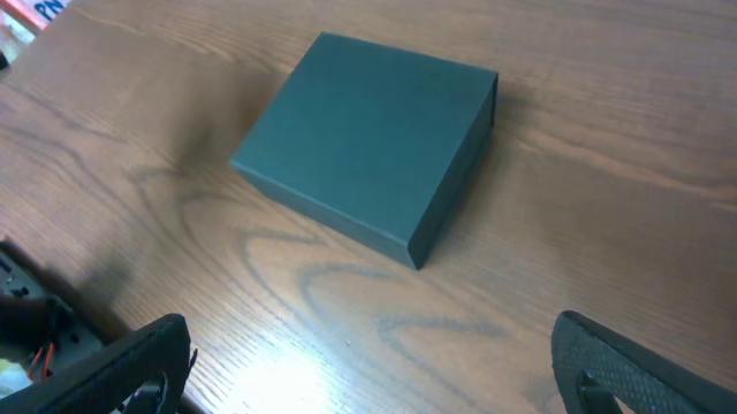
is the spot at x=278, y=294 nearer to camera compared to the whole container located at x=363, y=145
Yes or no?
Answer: No.
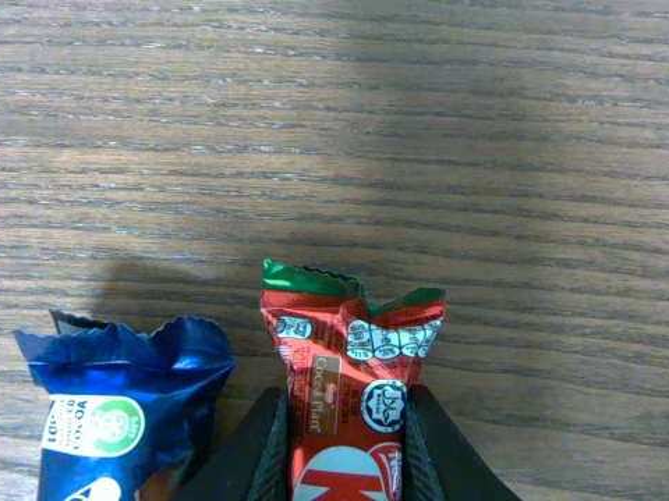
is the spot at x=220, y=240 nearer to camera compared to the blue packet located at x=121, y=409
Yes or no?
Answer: No.
